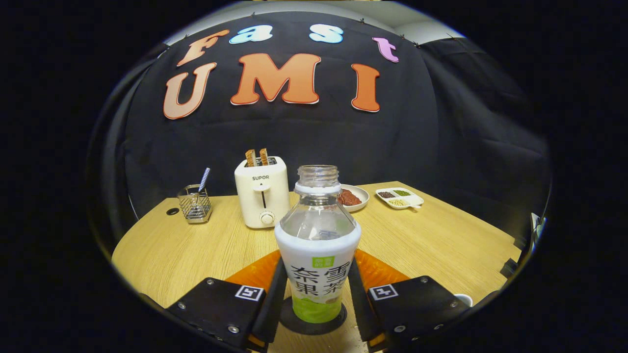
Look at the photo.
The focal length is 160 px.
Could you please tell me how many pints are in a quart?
Two pints
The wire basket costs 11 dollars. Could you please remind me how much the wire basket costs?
11 dollars
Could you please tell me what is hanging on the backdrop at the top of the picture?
Large colourful letters
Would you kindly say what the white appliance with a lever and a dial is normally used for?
Toasting bread
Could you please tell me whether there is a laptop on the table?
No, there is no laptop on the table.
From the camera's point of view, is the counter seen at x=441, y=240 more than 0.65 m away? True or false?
false
